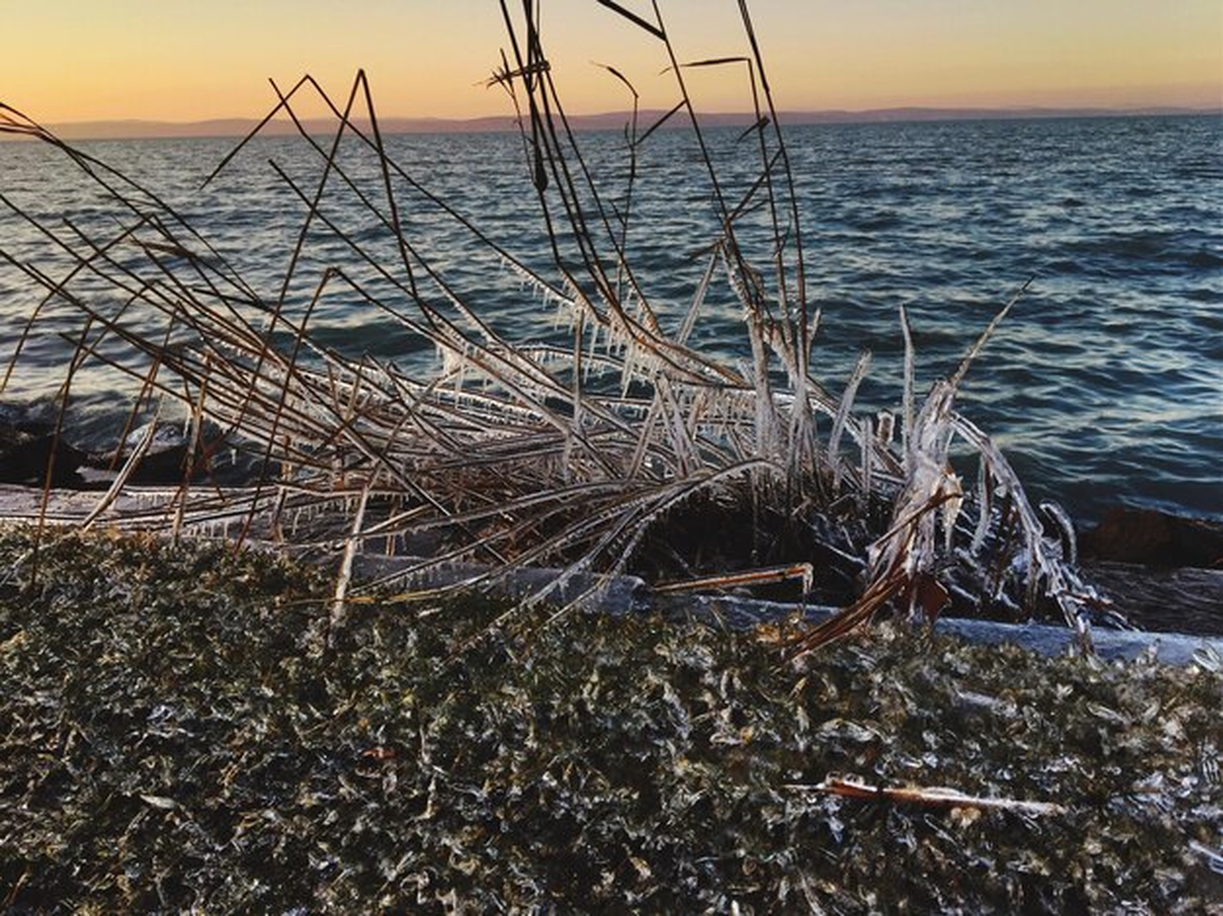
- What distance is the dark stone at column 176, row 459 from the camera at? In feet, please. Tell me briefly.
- Looks like 11.3 ft.
